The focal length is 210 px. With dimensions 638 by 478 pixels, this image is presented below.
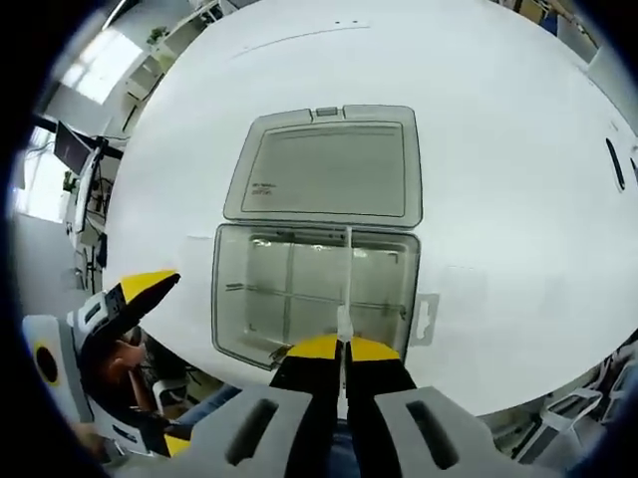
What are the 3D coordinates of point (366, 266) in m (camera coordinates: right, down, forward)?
(0.026, 0.021, 0.181)

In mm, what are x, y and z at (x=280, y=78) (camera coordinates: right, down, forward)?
(-81, -241, 230)

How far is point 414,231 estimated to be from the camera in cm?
17.6

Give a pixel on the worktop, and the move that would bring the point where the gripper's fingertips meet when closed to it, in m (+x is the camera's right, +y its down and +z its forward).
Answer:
(498, 148), offset (0.168, -0.159, 0.035)

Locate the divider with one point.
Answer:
(345,320)

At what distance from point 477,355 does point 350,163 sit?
0.225m

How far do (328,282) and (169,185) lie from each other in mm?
298

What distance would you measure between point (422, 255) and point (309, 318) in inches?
4.58

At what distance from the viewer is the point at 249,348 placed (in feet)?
0.574

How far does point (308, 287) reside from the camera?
0.188 m

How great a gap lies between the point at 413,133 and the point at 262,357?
0.769 ft

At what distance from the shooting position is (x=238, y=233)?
181 millimetres

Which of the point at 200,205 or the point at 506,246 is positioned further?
the point at 200,205

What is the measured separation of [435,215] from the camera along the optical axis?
0.173 m

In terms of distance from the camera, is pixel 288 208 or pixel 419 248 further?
pixel 288 208

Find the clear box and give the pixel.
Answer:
[315,293]

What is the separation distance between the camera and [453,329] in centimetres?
15.9

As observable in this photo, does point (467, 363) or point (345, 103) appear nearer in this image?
point (467, 363)

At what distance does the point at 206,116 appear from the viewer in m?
0.254

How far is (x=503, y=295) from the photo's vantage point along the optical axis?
0.150m
